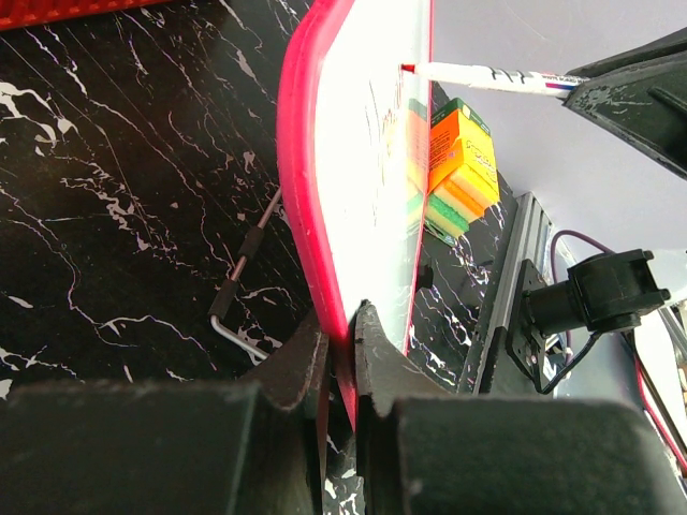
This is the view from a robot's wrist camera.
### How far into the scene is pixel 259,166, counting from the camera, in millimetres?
335 millimetres

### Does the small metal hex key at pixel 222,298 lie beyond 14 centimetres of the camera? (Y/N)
Y

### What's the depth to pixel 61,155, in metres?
0.233 metres

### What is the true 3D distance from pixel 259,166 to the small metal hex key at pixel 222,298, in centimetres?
12.1 centimetres

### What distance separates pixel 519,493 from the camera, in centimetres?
2.9 centimetres

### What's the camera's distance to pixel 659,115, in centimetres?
20.8 centimetres

